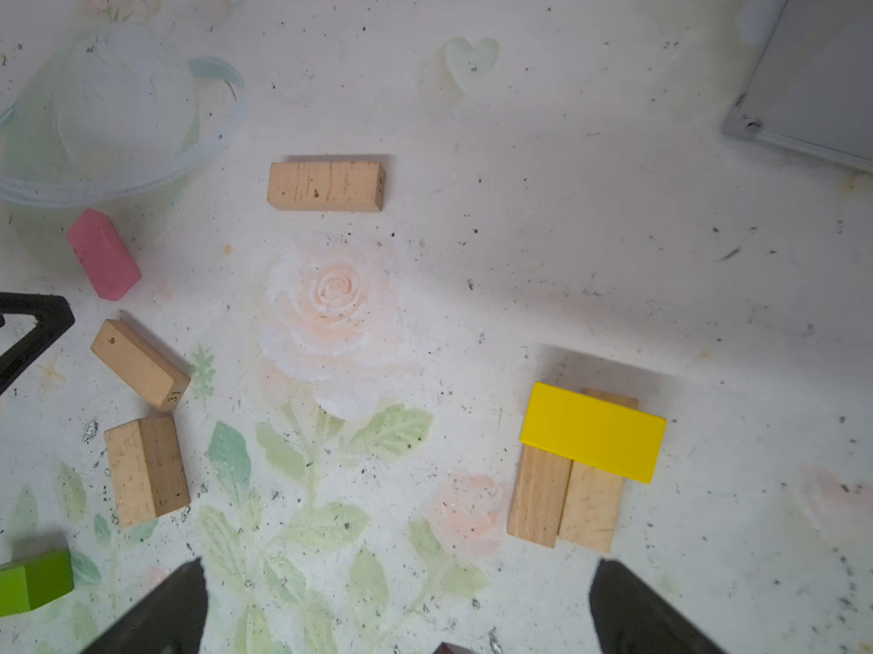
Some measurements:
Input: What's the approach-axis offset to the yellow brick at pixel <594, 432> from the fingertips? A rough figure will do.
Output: 4in
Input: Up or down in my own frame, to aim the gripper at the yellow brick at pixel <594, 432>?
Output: down
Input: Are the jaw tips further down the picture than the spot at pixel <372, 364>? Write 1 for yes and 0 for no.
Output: 1
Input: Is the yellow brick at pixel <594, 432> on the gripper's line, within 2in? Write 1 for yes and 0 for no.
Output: 0
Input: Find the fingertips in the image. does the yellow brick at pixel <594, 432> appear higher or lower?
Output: higher
